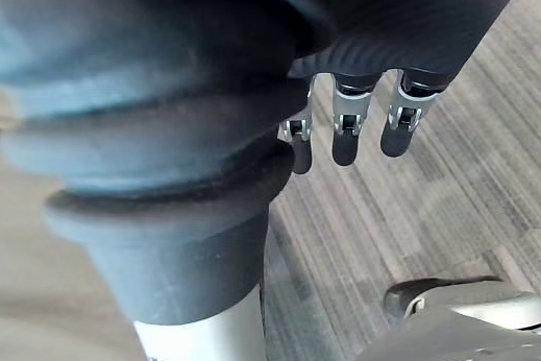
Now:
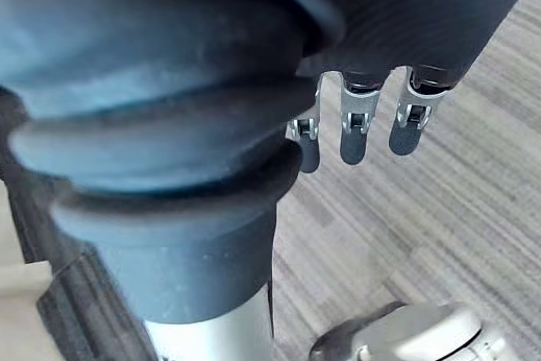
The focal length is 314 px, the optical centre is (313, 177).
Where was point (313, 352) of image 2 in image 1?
[389, 294]
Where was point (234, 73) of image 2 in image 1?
on the gripper
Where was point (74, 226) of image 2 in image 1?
on the gripper
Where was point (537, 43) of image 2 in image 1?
out of view
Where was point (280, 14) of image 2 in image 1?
on the gripper
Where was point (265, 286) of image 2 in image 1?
on the gripper
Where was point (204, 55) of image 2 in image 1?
on the gripper
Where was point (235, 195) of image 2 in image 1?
on the gripper
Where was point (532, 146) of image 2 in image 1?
out of view
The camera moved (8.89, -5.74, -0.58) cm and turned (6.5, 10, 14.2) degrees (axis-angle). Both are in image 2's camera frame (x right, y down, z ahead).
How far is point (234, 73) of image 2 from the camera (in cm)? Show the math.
Same point in image 1: it moves with the camera, so can't triangulate
Depth by eye ≈ 5.0 cm
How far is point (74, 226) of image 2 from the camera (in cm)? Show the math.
Same point in image 1: it moves with the camera, so can't triangulate
Depth by eye ≈ 5.5 cm
